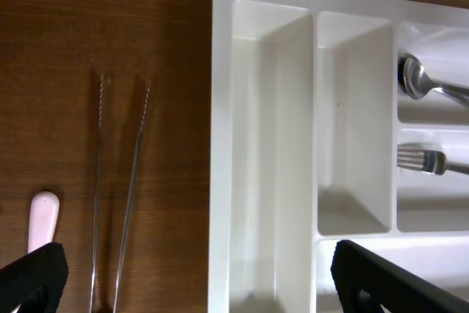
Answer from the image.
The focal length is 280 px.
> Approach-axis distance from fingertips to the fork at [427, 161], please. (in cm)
19.8 cm.
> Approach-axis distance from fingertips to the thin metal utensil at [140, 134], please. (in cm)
17.3 cm.
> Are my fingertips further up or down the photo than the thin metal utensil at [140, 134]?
In the photo, the fingertips appear further down.
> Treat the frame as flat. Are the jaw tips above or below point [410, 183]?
In the frame, the jaw tips are below point [410, 183].
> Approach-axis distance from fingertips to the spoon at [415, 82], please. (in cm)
23.0 cm.
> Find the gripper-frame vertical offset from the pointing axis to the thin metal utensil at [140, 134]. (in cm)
It's 2.4 cm down in the gripper's frame.
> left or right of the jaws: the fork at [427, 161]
right
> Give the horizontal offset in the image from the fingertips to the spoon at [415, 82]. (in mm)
Estimate: 227 mm right.
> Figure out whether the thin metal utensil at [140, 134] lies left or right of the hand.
The answer is left.
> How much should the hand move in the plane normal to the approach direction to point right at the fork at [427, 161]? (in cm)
The gripper should go 24.5 cm right and 6.4 cm down.
